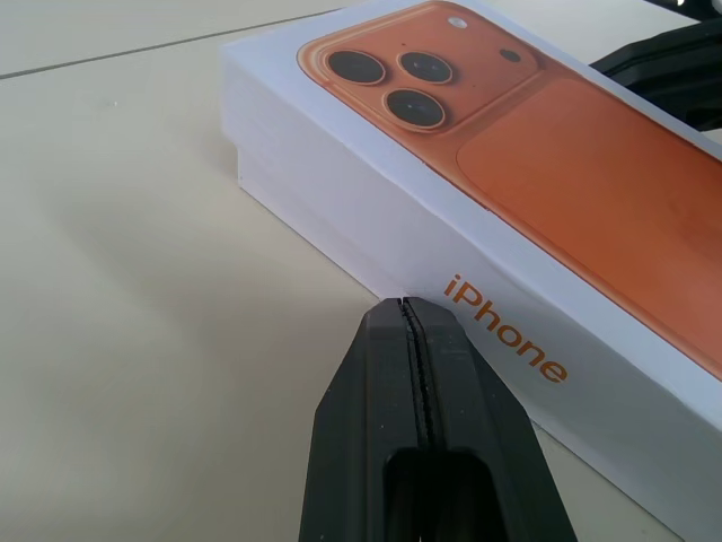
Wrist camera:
**How do pixel x=531, y=278 and pixel x=431, y=129 compare, which is closer to the camera?**
pixel x=531, y=278

**Say the depth of pixel x=153, y=358.**
99 millimetres

**Please give distance of pixel x=279, y=84 from pixel x=431, y=129.**
37 millimetres

**Need depth of pixel x=547, y=123 from the camera.**
114 millimetres

**Give me the depth of pixel x=279, y=84.**
103 millimetres

**Guess how far pixel x=384, y=99 is from the lens.**
106 millimetres

**Report the point-to-point distance between pixel x=153, y=358 and pixel x=531, y=278.**
82 millimetres

